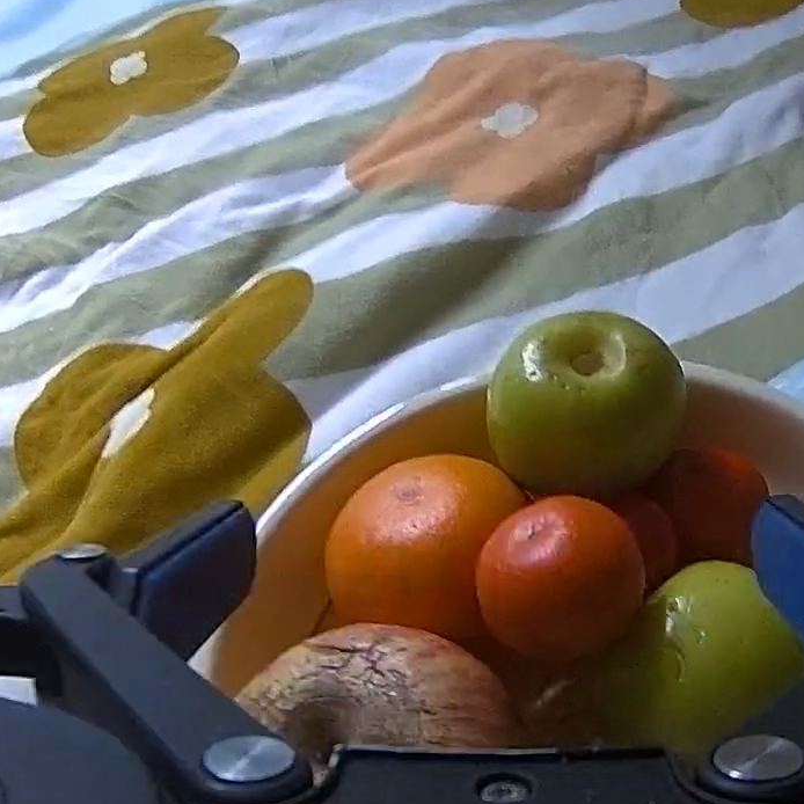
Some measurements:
**Question:** If the brownish apple seen at (380, 688) and the green apple seen at (585, 404) swapped places, which way would the brownish apple seen at (380, 688) have to move across the image, left or right?
**Answer:** right

**Question:** Cropping in from just one edge, from which edge, bottom or top, would the small tangerine seen at (560, 575) survive longer than the green apple seen at (585, 404)?
**Answer:** top

**Question:** Numbering them 1 and 2 from the left in this photo, which gets number 1, the brownish apple seen at (380, 688) or the small tangerine seen at (560, 575)?
**Answer:** the brownish apple

**Question:** Which way should the small tangerine seen at (560, 575) slide to get closer to the centre of the photo, right or left?
**Answer:** left

**Question:** With scissors working down from the picture's top, which of the brownish apple seen at (380, 688) or the green apple seen at (585, 404) do they reach first?
**Answer:** the green apple

